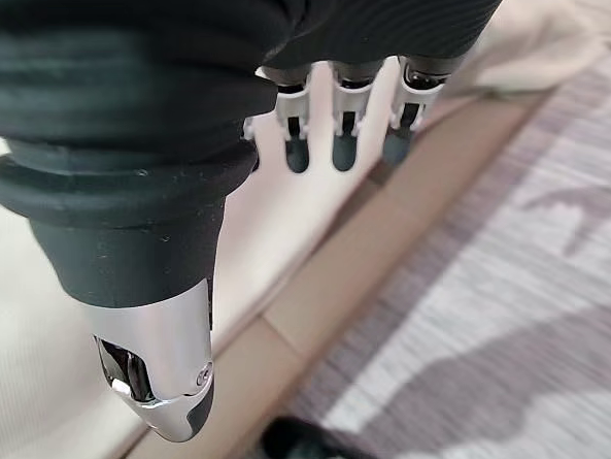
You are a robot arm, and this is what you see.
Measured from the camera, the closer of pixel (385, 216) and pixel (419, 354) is pixel (385, 216).
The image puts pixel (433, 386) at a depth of 52.3 cm.
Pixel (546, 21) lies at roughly 42.2 cm from the camera.
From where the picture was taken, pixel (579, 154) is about 69.1 cm away.
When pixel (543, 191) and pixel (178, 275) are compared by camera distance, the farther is pixel (543, 191).
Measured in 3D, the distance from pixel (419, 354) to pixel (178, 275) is 56.9 cm.
